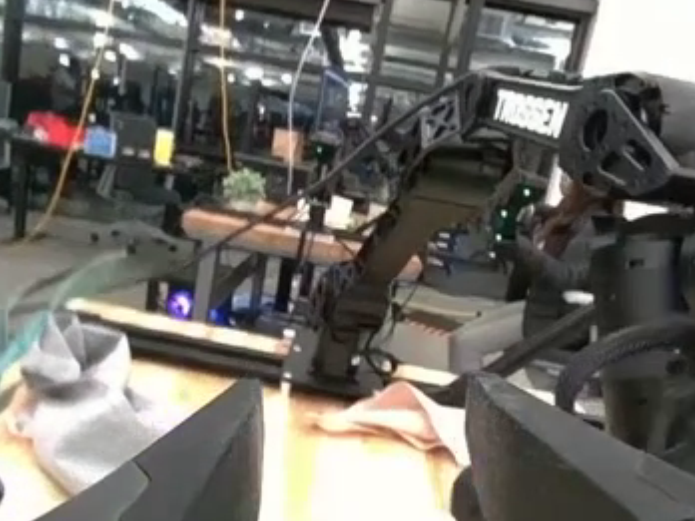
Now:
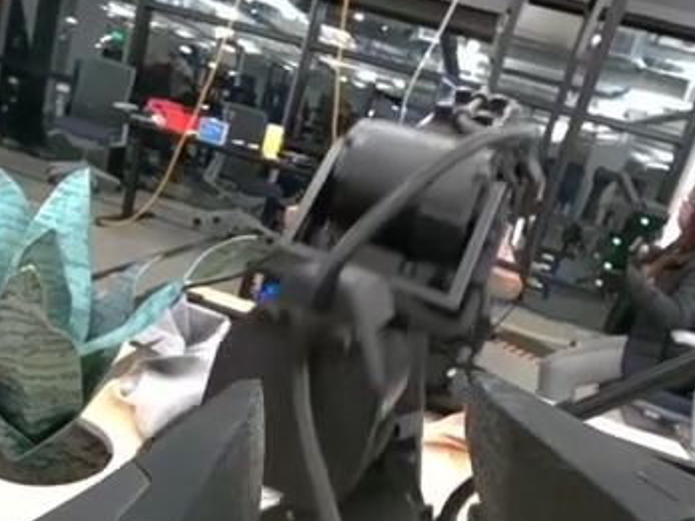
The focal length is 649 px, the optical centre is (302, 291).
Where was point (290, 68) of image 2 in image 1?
[175, 72]
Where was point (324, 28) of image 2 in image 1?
[204, 29]
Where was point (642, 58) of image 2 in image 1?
[511, 38]
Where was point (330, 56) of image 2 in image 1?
[214, 57]
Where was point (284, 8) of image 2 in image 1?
[162, 12]
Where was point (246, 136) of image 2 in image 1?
[136, 145]
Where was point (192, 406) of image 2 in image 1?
[93, 430]
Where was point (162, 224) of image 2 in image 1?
[59, 243]
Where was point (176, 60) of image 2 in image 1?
[56, 73]
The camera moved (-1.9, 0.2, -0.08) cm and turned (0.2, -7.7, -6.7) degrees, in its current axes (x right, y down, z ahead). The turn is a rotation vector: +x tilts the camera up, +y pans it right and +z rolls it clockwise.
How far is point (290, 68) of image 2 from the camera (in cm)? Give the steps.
In image 1: (175, 72)
Lens distortion: small
With the camera's turn undone = (175, 72) rotated by (-0.2, 7.7, 6.7) degrees = (289, 70)
Parallax in y = 70 − 68 = 2 px, too small to triangulate
Estimated depth ≈ 437.3 cm
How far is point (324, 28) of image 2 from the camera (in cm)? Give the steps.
In image 1: (204, 29)
Lens distortion: small
With the camera's turn undone = (204, 29) rotated by (-0.2, 7.7, 6.7) degrees = (323, 29)
Parallax in x = 323 − 324 = -1 px, too small to triangulate
Estimated depth ≈ 427.3 cm
